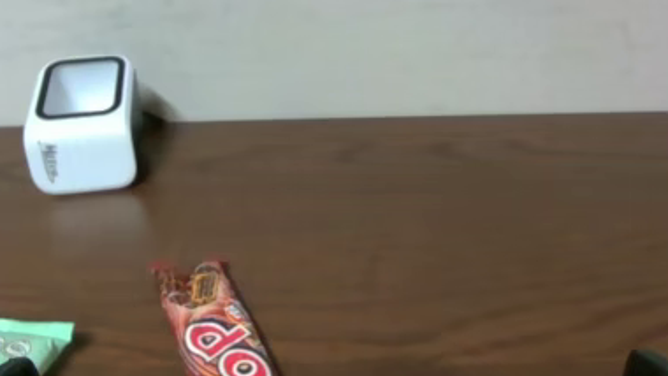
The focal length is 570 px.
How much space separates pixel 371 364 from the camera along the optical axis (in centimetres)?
31.7

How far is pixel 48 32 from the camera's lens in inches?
22.51

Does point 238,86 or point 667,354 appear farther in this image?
point 238,86

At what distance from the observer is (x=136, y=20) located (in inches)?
22.20

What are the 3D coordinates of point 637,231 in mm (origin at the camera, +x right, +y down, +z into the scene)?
(222, 32, 420)

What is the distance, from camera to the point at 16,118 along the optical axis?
61.9 cm

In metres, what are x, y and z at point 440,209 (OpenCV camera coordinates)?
(0.083, 0.017, 0.451)

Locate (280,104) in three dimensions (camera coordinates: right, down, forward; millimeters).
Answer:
(-57, -88, 605)

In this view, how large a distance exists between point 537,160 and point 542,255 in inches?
5.78

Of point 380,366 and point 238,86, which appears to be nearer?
point 380,366

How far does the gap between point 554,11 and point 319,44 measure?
9.09 inches

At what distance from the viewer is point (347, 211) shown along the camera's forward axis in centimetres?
45.5

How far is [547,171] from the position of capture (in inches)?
19.67

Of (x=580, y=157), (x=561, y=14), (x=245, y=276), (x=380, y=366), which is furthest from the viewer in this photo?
(x=561, y=14)

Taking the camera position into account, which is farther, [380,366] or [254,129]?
[254,129]

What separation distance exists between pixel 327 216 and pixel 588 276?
0.190 m

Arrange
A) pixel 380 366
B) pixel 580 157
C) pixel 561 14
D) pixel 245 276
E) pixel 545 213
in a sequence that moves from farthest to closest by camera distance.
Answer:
pixel 561 14, pixel 580 157, pixel 545 213, pixel 245 276, pixel 380 366

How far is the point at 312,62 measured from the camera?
1.909ft

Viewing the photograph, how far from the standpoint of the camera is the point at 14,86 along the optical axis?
60.1cm

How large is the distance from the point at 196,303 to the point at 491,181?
27.3 cm

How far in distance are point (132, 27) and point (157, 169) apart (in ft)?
0.508

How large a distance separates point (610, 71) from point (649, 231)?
0.756 feet

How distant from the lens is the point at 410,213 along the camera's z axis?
1.474 ft
